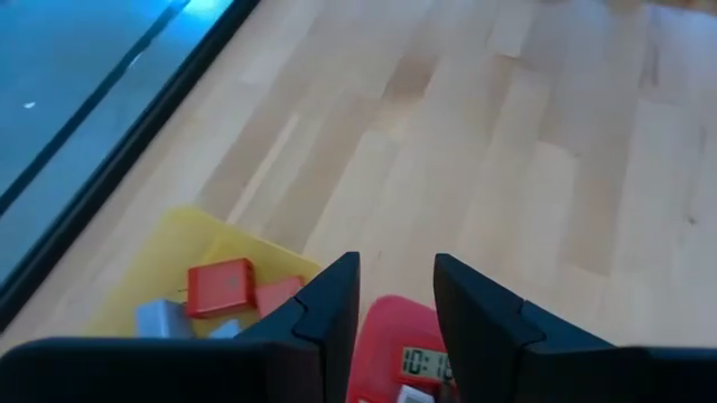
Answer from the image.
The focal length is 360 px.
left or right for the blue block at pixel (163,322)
Left

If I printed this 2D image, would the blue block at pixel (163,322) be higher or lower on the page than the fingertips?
Lower

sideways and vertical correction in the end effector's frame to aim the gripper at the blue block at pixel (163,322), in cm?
Left: 17.6 centimeters, down: 13.8 centimeters

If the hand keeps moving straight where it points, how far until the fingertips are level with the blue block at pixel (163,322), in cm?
~15.0 centimeters

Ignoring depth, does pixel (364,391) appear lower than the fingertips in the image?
Yes

